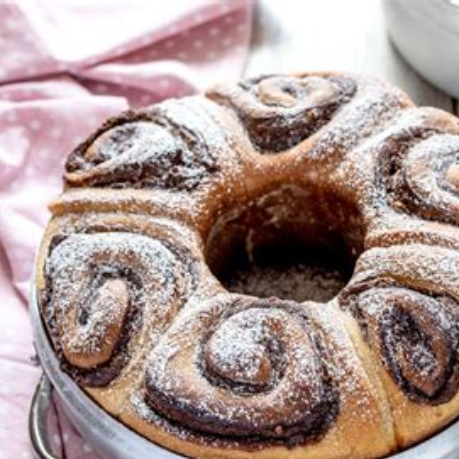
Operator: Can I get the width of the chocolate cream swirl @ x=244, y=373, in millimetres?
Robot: 86
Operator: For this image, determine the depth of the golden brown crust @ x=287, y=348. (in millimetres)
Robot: 806
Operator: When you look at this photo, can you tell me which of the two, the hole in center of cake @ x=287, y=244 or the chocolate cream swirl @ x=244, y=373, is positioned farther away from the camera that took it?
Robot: hole in center of cake
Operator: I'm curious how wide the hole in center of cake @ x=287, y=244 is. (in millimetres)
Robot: 84
